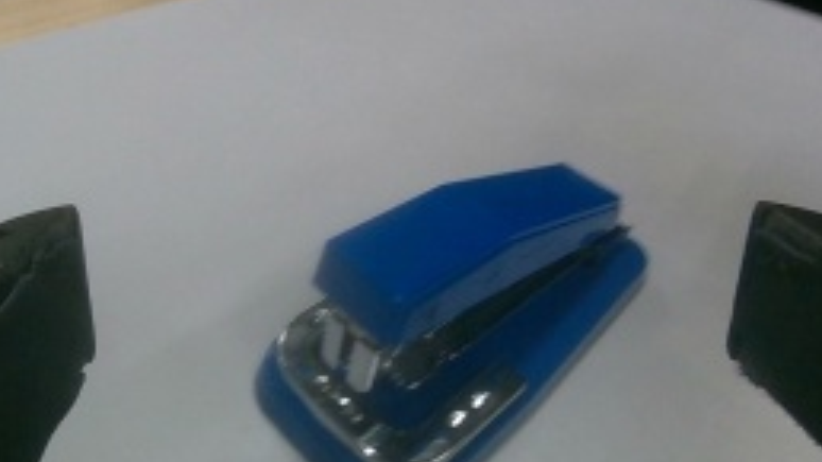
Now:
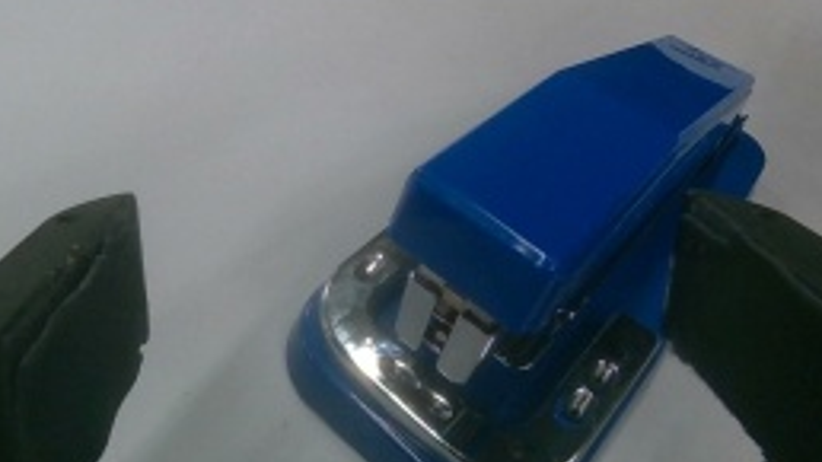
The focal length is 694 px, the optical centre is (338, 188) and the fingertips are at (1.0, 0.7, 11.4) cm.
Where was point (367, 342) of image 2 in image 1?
[307, 368]
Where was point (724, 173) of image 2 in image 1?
[612, 268]
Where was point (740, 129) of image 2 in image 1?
[625, 236]
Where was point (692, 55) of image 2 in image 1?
[572, 178]
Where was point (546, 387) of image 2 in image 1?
[434, 405]
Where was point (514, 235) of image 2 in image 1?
[381, 282]
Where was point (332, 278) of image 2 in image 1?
[289, 326]
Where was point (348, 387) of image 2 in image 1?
[291, 399]
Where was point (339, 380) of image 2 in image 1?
[285, 395]
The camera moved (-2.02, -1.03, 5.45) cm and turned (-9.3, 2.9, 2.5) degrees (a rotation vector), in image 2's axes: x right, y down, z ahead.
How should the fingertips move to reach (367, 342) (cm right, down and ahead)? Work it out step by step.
In image 1: (307, 368)
Lens distortion: small
With the camera's turn undone = (307, 368) rotated by (9.3, -2.9, -2.5) degrees = (278, 254)
Parallax in x = 278 - 367 = -89 px
Pixels from centre = 278 - 338 = -60 px
Depth = (focal length * move right - pixels from centre * move ahead) / parallax = (694 * (-2.02) - (-60) * 5.45) / (-89) = (-1401.88 - (-327)) / (-89) = -1074.88 / (-89) = 12.1 cm
Right of the camera = (x - centre x) * depth / focal length = (367 - 338) * 12.1 / 694 = 0.5 cm
Down from the camera = (y - centre y) * depth / focal length = (342 - 188) * 12.1 / 694 = 2.7 cm
From the fingertips = (right, down, depth) - fingertips = (0.5, 2.7, 12.1) - (1.0, 0.7, 11.4) = (-0.5, 2.0, 0.7) cm
Is that point where the fingertips would close? no
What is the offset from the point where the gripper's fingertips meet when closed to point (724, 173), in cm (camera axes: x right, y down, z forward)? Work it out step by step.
In image 1: (612, 268)
Lens distortion: small
With the camera's turn undone = (612, 268) rotated by (9.3, -2.9, -2.5) degrees = (572, 144)
Parallax in x = 572 - 724 = -152 px
Pixels from centre = 572 - 338 = 234 px
Depth = (focal length * move right - pixels from centre * move ahead) / parallax = (694 * (-2.02) - 234 * 5.45) / (-152) = (-1401.88 - 1275.3) / (-152) = -2677.18 / (-152) = 17.6 cm
Right of the camera = (x - centre x) * depth / focal length = (724 - 338) * 17.6 / 694 = 9.8 cm
Down from the camera = (y - centre y) * depth / focal length = (173 - 188) * 17.6 / 694 = -0.4 cm
From the fingertips = (right, down, depth) - fingertips = (9.8, -0.4, 17.6) - (1.0, 0.7, 11.4) = (8.8, -1.1, 6.2) cm
Is that point where the fingertips would close? no
